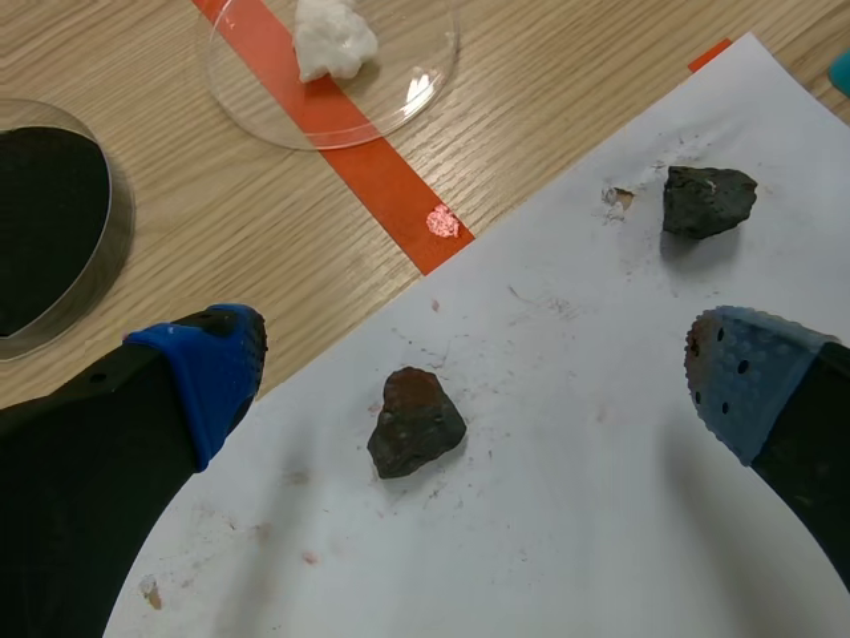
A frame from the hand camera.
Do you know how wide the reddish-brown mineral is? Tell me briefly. Roughly 2.3 cm.
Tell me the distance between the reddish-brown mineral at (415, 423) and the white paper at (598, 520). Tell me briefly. Approximately 5.5 cm.
